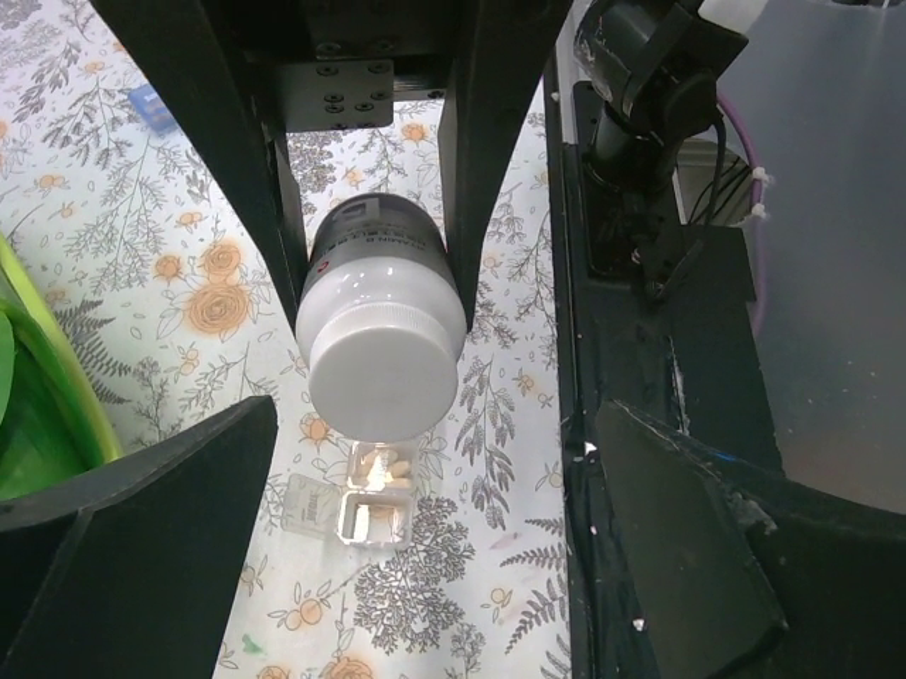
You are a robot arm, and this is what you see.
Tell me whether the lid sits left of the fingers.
yes
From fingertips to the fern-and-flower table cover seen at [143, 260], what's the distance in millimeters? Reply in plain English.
The gap from the gripper tips to the fern-and-flower table cover is around 347 mm.
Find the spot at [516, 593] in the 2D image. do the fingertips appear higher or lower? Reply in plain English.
In the 2D image, the fingertips appear higher than the spot at [516, 593].
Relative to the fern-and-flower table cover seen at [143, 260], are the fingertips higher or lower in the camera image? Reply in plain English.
In the camera image, the fingertips appear lower than the fern-and-flower table cover seen at [143, 260].
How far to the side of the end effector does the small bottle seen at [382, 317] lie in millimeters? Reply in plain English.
Relative to the jaws, the side-to-side position of the small bottle seen at [382, 317] is 13 mm to the left.
